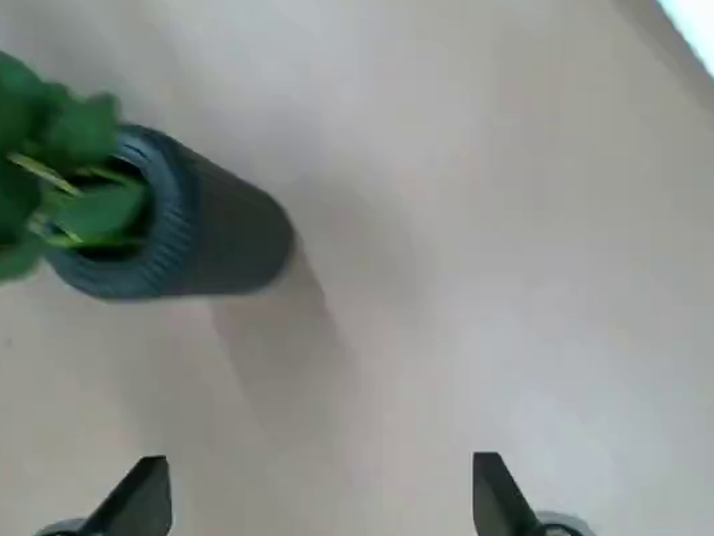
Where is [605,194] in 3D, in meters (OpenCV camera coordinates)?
(0.204, -0.060, 0.423)

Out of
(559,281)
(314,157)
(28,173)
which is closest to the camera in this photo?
(28,173)

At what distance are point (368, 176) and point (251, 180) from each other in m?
0.104

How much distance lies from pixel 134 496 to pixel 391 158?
1.210 ft

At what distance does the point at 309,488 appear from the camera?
0.444 m

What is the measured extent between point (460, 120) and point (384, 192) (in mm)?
88

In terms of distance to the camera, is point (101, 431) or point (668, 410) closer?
point (668, 410)

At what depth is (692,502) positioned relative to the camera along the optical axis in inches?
16.00

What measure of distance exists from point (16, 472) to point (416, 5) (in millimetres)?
562

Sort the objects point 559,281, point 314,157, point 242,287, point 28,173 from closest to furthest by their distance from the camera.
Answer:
point 28,173 → point 242,287 → point 559,281 → point 314,157

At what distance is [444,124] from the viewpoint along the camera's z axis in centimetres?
44.1

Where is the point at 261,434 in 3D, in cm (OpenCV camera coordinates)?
(-8.5, 14.7, 45.1)

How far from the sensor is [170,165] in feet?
0.905

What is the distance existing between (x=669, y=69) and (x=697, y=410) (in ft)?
0.904

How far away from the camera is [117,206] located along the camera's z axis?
0.270 metres

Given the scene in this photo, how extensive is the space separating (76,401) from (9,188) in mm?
294

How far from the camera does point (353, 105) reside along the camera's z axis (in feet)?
1.476

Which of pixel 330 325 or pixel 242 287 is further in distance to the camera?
pixel 330 325

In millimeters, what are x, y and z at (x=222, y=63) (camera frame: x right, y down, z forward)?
(-121, -185, 464)

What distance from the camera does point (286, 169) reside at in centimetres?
45.6

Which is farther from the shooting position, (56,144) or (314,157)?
(314,157)

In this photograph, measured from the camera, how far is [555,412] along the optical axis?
0.422 metres

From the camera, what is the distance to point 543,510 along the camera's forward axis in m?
0.417
